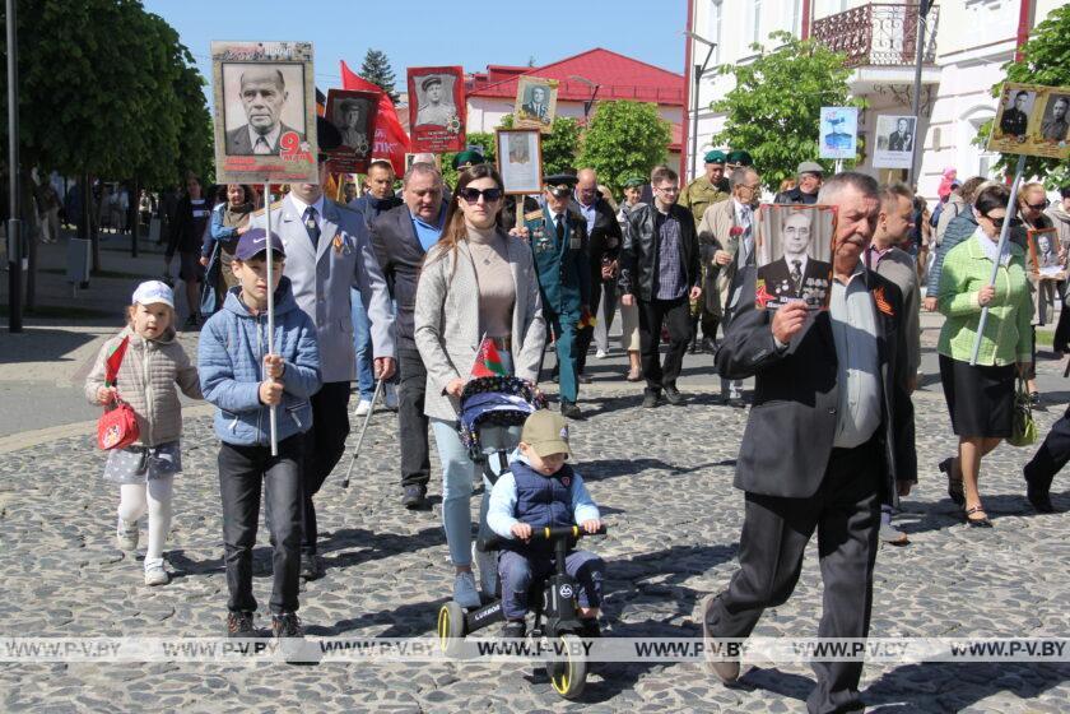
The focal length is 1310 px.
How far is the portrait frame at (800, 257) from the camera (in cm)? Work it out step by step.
Edges: (812, 204), (813, 310)
True size ≈ 34.6 cm
Size in the image = sqrt((813 - 812)^2 + (310 - 204)^2) = 106 px
Depth = focal length * true size / size in the image = 1310 * 34.6 / 106 = 427.6 cm
